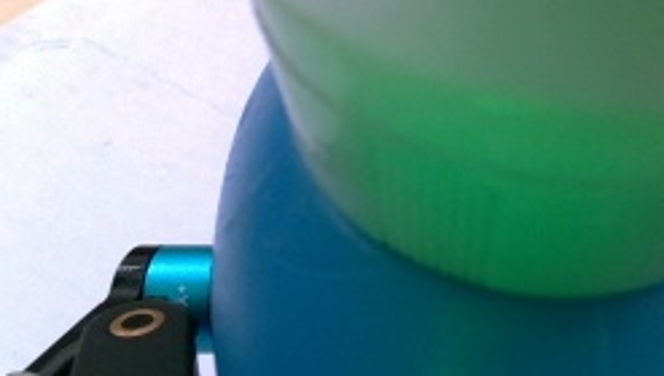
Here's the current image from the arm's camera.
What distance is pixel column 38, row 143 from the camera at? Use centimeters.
29.8 cm
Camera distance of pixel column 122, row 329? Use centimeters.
8.1 cm
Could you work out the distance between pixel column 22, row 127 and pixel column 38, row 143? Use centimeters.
1.6 cm
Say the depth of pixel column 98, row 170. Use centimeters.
28.2 cm
